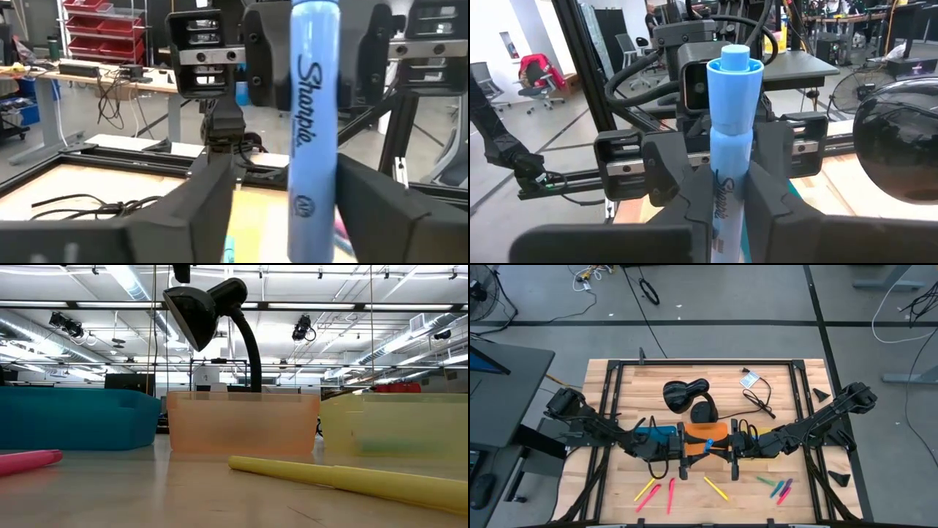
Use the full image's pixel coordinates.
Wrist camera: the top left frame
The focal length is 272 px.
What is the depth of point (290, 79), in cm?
9.7
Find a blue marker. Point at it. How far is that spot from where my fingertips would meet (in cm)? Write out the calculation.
Where the fingertips would meet: at (285, 168), depth ~ 11.0 cm
Blue marker: at (312, 110), depth ~ 9.3 cm
Forward = object depth - fingertip depth = 9.3 - 11.0 = -1.7 cm
Right of the fingertips ~ 0.8 cm
Down from the fingertips ~ -2.3 cm
Total distance = sqrt(forward**2 + right**2 + down**2) = sqrt((-1.7)**2 + 0.8**2 + (-2.3)**2) = 3.0 cm
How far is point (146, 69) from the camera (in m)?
2.167
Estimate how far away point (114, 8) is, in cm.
393.7
